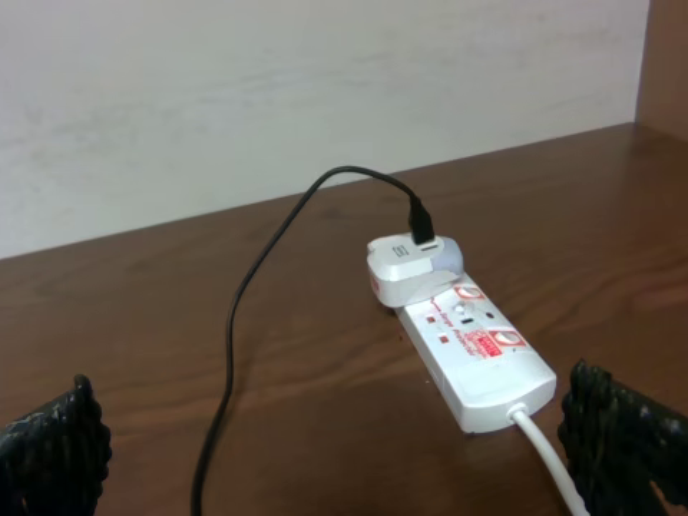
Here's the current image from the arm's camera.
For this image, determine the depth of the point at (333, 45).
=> 0.545 metres
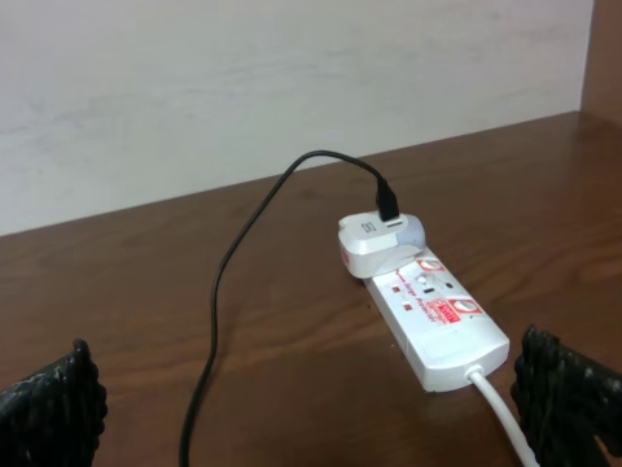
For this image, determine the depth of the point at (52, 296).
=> 0.442 metres
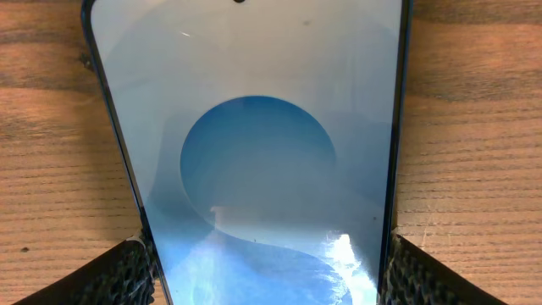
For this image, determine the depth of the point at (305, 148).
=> 0.077 metres
